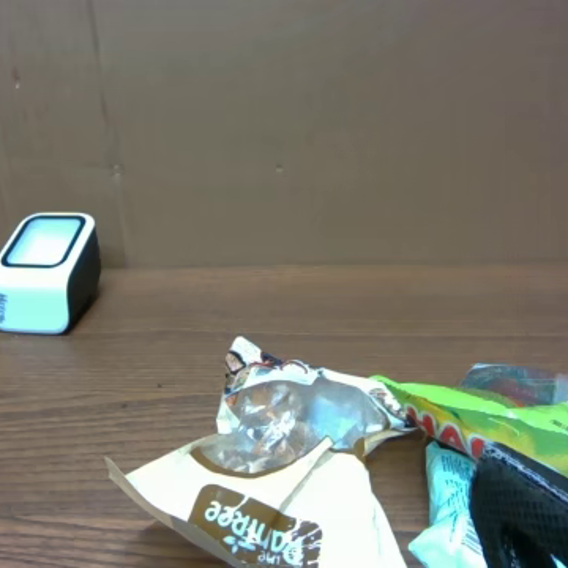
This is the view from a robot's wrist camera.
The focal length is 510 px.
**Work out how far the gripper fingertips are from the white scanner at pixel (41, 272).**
~444mm

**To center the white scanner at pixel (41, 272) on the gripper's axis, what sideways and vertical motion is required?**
178mm to the left and 128mm down

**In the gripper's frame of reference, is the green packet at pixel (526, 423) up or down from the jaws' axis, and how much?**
107mm down

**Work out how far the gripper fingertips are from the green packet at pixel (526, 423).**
~238mm

